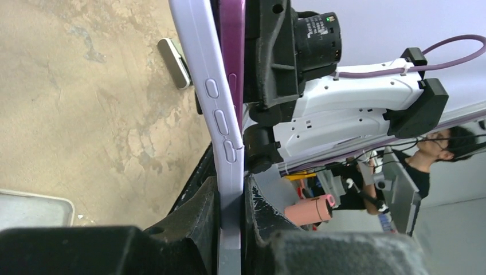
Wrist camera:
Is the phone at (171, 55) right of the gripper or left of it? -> left
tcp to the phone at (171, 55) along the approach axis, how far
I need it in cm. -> 37.5
